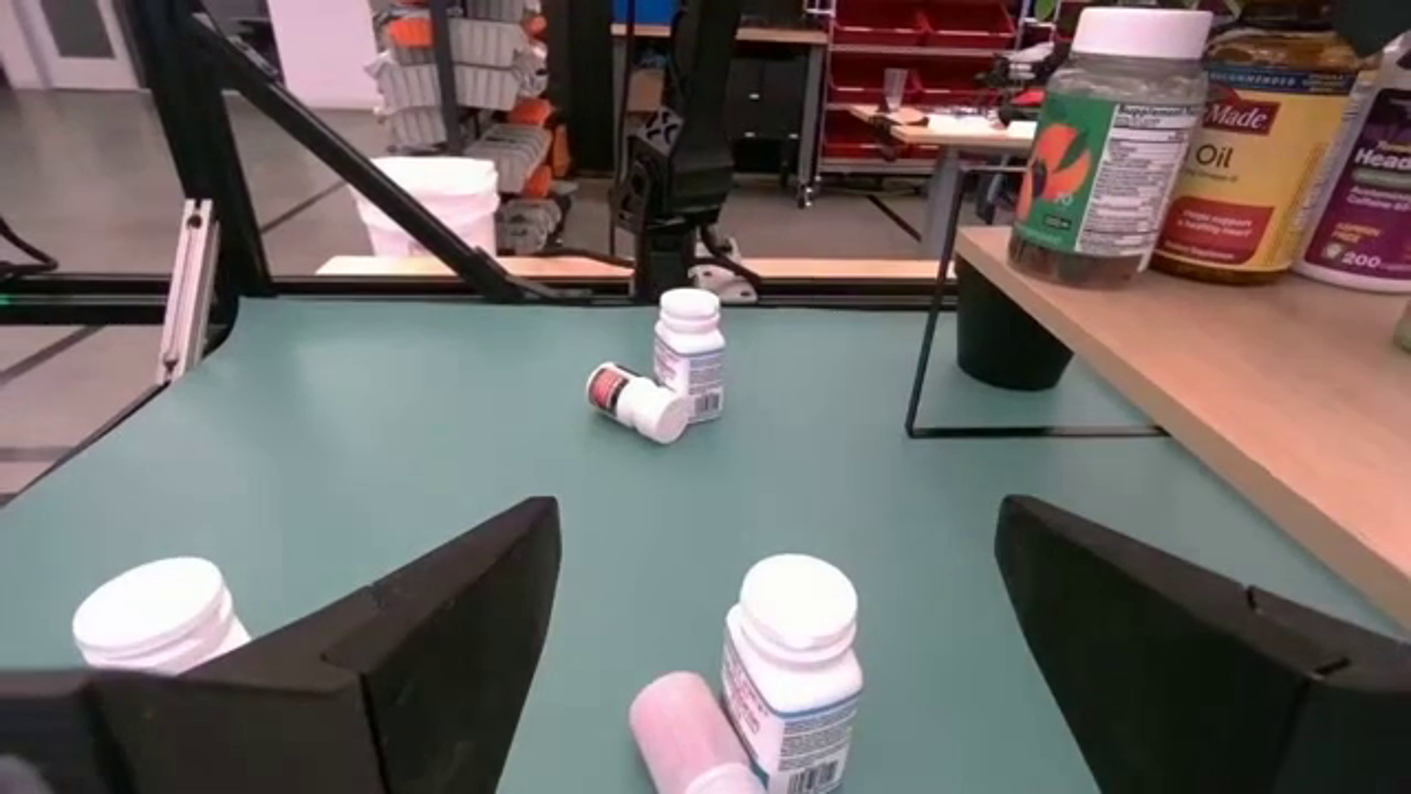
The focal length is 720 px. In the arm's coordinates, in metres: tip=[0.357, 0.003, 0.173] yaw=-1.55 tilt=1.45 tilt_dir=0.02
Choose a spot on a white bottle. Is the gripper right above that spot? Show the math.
White bottle: at (688, 356)
Going straight down, the gripper lands: below the picture
Error right in the picture: about -0.022 m
Error up in the picture: about 0.335 m
Picture right, in the arm's axes = (cos(yaw), sin(yaw)) = (cos(-1.55), sin(-1.55)) = (0.021, -1.000)
Picture up, in the arm's axes = (-sin(yaw), cos(yaw)) = (1.000, 0.021)
Move = error right * picture right + error up * picture up = -0.022 * (0.021, -1.000) + 0.335 * (1.000, 0.021) = (0.335, 0.029) m
New position = tip + move = (0.357, 0.003) + (0.335, 0.029) = (0.692, 0.032) m
Length of the move = sqrt(0.335^2 + 0.029^2) = 0.336 m
Lined up (within 0.02 m)? 0.336 >= 0.02, so no
